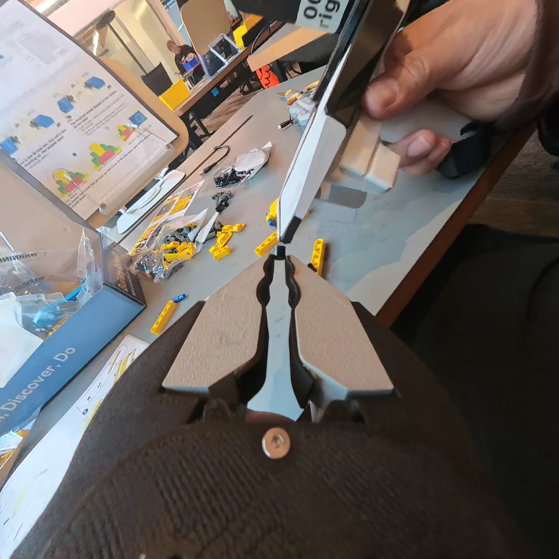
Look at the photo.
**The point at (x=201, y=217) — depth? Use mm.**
Approximately 322 millimetres

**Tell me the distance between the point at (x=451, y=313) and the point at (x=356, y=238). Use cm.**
Approximately 10.0 centimetres

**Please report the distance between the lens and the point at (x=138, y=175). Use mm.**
Approximately 502 millimetres

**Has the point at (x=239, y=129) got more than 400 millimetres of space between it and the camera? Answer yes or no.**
Yes

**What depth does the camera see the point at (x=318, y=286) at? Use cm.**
Approximately 10.4 centimetres

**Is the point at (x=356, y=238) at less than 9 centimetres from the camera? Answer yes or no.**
No

